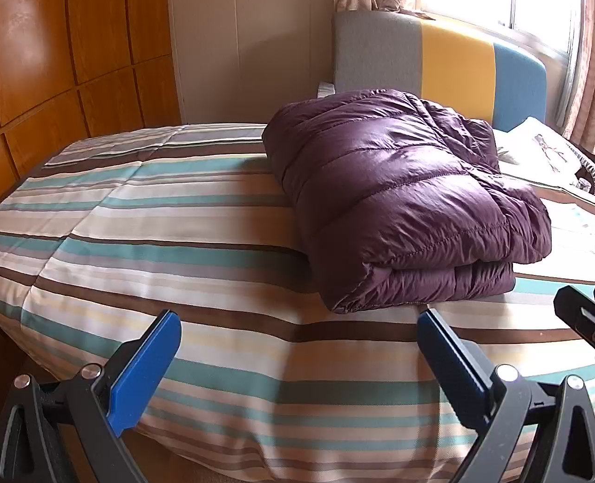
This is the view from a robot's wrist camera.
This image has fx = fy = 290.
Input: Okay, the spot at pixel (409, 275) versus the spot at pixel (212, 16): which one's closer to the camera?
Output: spot at pixel (409, 275)
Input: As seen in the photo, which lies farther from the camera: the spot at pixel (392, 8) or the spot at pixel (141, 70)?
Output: spot at pixel (141, 70)
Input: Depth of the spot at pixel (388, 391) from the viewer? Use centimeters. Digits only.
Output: 17.6
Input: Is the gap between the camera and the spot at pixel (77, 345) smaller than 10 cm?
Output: nope
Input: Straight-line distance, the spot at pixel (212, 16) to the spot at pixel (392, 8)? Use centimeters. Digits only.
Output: 95.4
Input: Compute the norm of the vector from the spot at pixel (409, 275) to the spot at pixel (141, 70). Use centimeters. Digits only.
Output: 152.9
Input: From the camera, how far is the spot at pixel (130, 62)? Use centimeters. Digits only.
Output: 99.7
